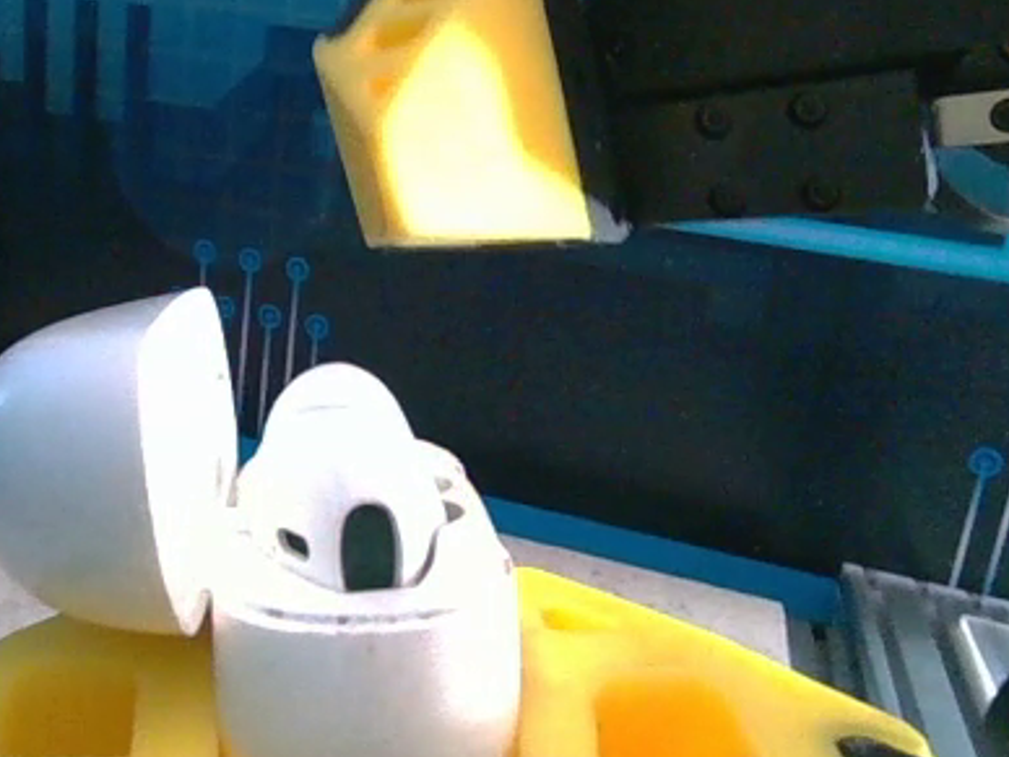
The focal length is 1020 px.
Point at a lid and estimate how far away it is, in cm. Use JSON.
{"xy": [102, 453], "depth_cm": 6.0}
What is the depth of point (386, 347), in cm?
70.7
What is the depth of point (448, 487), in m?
0.07
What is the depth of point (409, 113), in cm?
13.1
